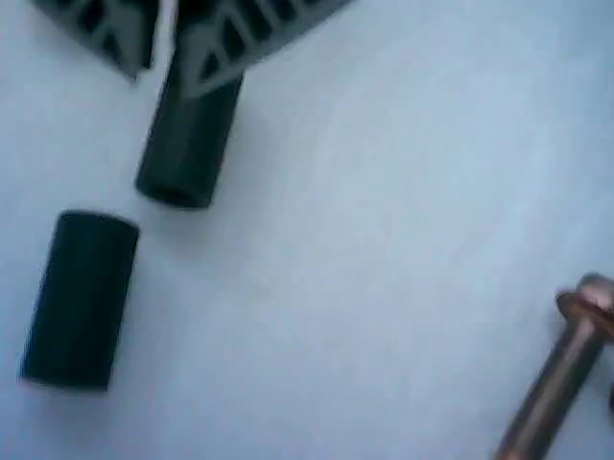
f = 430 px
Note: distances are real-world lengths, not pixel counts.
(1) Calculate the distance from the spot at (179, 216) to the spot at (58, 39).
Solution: 4.5 inches
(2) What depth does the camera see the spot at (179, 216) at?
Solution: 9.8 inches
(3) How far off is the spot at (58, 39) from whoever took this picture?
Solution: 9.3 inches
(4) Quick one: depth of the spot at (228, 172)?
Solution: 9.7 inches
